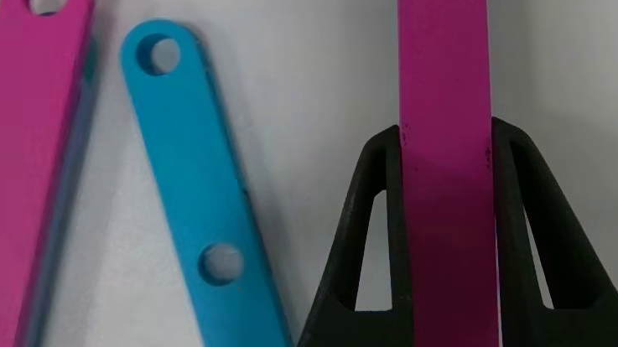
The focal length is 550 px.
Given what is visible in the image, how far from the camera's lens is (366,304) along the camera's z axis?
0.435 ft

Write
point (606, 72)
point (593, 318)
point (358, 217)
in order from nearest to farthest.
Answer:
1. point (593, 318)
2. point (358, 217)
3. point (606, 72)

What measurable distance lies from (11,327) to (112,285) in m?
0.021

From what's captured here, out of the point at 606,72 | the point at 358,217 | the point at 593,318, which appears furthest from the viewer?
the point at 606,72

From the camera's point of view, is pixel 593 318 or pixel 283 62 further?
pixel 283 62

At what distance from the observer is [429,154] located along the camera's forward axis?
4.58 inches

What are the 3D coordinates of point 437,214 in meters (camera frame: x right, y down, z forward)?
(0.028, 0.009, 0.115)

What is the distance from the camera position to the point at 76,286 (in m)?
0.142

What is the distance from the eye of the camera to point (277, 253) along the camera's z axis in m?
0.135

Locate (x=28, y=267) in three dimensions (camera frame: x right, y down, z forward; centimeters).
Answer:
(-6.0, 2.0, 13.0)

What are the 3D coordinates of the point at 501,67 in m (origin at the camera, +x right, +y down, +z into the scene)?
(0.048, -0.027, 0.131)

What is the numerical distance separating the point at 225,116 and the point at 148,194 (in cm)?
2.7

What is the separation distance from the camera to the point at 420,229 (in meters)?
0.116

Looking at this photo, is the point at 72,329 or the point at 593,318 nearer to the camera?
the point at 593,318

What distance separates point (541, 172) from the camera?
0.105 m

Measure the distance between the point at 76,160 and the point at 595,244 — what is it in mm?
129

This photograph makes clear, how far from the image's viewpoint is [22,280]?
12.9cm

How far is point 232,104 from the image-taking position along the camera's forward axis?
0.139 m

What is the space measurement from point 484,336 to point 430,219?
2.8cm

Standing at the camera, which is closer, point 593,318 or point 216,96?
point 593,318

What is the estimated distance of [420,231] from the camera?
0.116 meters

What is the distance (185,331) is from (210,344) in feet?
0.041

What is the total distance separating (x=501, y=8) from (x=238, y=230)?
0.084 meters
